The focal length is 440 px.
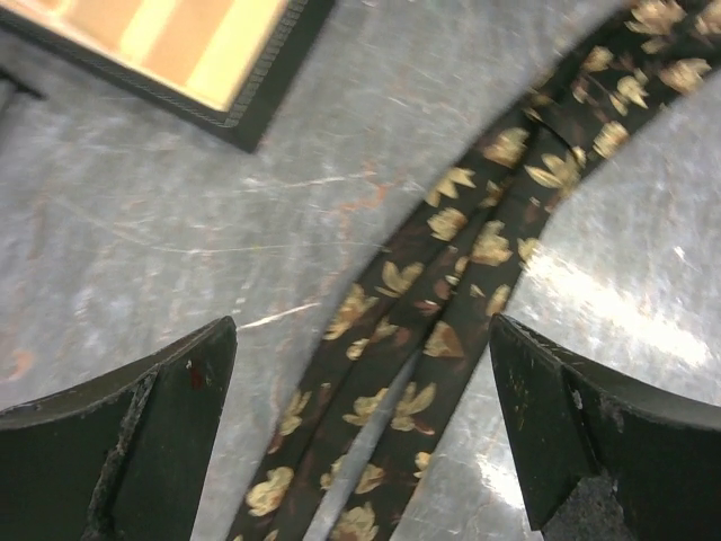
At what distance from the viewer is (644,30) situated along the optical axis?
261 mm

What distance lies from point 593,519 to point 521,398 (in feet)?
0.13

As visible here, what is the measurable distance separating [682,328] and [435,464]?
165 mm

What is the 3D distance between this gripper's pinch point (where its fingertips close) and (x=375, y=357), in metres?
0.12

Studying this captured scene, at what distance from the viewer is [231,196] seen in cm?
28.7

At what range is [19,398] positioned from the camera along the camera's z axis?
28.5 centimetres

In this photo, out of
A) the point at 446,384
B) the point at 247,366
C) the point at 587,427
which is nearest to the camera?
the point at 587,427

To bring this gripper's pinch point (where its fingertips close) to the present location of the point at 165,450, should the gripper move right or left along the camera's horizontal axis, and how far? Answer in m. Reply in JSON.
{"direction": "left", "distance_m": 0.043}

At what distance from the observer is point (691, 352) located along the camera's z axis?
0.26 meters

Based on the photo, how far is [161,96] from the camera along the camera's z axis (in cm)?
25.3

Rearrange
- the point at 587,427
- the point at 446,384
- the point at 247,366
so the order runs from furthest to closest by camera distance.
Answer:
the point at 247,366 → the point at 446,384 → the point at 587,427

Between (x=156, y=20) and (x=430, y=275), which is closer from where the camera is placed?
(x=430, y=275)

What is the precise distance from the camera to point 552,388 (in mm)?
99

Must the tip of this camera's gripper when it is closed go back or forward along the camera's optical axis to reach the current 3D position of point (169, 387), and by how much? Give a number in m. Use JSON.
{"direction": "back", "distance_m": 0.049}

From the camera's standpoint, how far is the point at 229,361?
0.14m

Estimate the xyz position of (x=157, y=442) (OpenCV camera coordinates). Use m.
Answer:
(-0.045, 0.037, 0.094)

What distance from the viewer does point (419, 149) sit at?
28.0cm

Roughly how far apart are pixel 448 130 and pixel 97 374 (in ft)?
0.90

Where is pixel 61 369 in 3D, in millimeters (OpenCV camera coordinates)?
(-199, 63, 285)

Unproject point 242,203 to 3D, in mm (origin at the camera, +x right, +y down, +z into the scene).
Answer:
(-80, -44, 286)

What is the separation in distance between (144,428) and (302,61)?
263 mm

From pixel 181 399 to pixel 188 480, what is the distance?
2.2 cm

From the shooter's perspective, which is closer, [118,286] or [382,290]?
[382,290]

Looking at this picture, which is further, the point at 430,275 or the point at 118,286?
the point at 118,286

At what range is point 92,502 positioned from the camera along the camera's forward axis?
0.07 meters

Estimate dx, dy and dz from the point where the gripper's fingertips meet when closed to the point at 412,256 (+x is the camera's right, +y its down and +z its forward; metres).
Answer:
(0.029, -0.028, 0.117)

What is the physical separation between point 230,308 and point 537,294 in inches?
7.48
